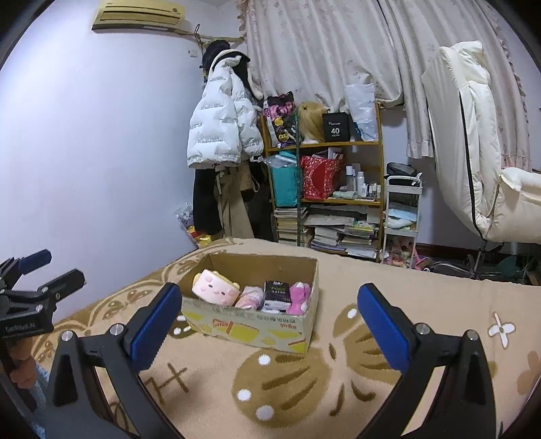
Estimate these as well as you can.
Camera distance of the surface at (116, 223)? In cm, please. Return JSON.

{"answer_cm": 104.2}

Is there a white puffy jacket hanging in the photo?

Yes, there is.

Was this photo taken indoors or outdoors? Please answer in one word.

Indoors

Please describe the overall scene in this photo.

A box containing several small items rests on a beige patterned surface, with black gripper parts visible at the edges of the view. Behind it are a cluttered shelf unit, hanging clothes, and pale curtains. A cream padded piece of furniture stands at the right, and an air conditioner is mounted high on the wall at the left.

